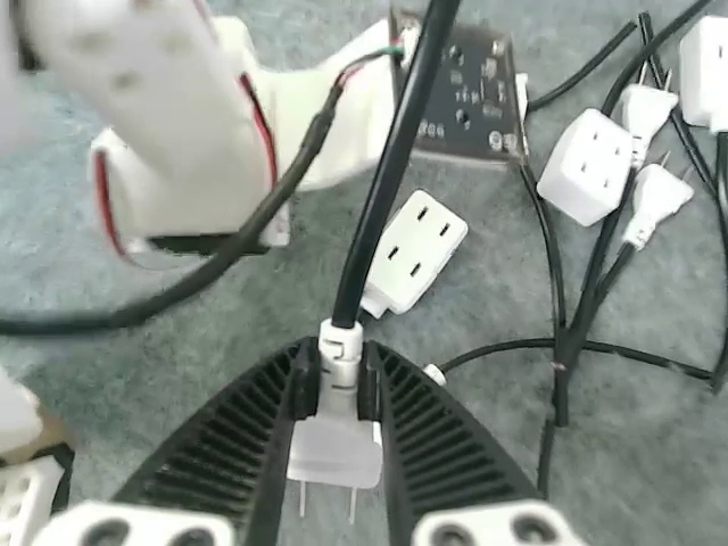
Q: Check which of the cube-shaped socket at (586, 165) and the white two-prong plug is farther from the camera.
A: The cube-shaped socket.
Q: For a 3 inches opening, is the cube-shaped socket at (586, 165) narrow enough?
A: Yes.
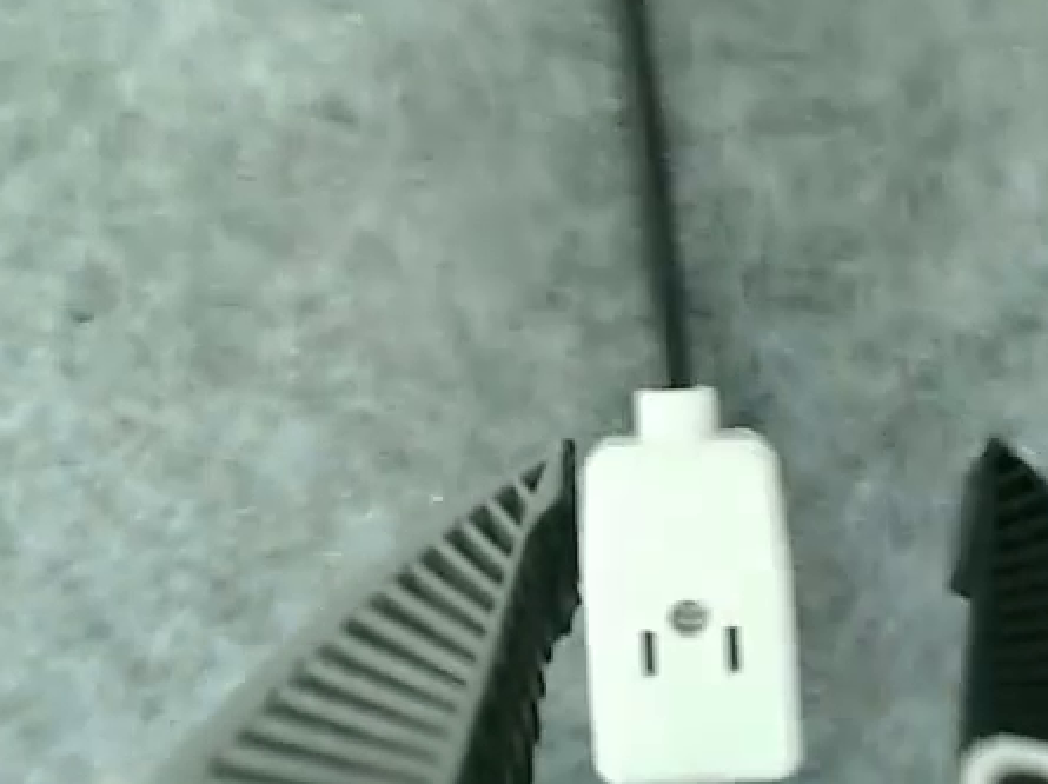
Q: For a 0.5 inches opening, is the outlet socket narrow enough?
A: No.
